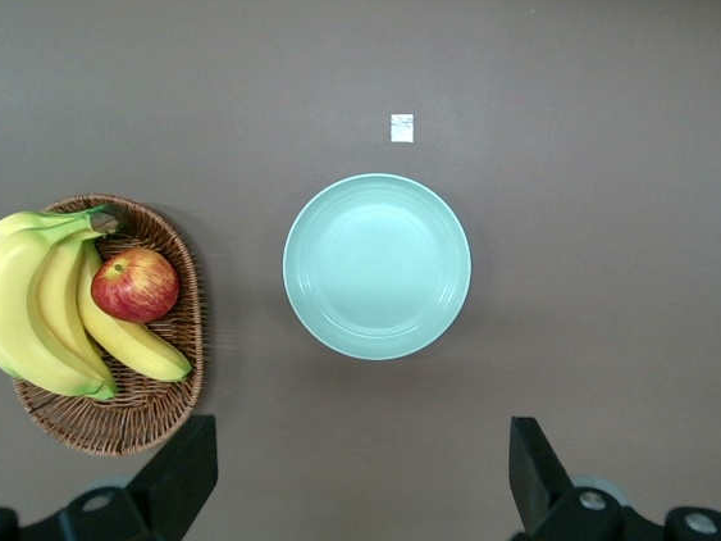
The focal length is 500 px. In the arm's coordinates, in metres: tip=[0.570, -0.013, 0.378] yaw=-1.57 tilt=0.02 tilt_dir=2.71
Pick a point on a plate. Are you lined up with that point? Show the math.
Plate: at (375, 251)
Going straight down, the gripper lands at: (389, 260)
Offset right in the picture ≈ -0.014 m
Offset up in the picture ≈ 0.010 m
Picture right, in the arm's axes = (cos(yaw), sin(yaw)) = (cos(-1.57), sin(-1.57)) = (0.001, -1.000)
Picture up, in the arm's axes = (-sin(yaw), cos(yaw)) = (1.000, 0.001)
Move = offset right × picture right + offset up × picture up = -0.014 × (0.001, -1.000) + 0.010 × (1.000, 0.001) = (0.010, 0.014) m
Goal = tip + move = (0.570, -0.013) + (0.010, 0.014) = (0.580, 0.001) m
Length of the move = √(0.010² + 0.014²) = 0.017 m
Lined up (within 0.02 m)? 0.017 < 0.02, so yes
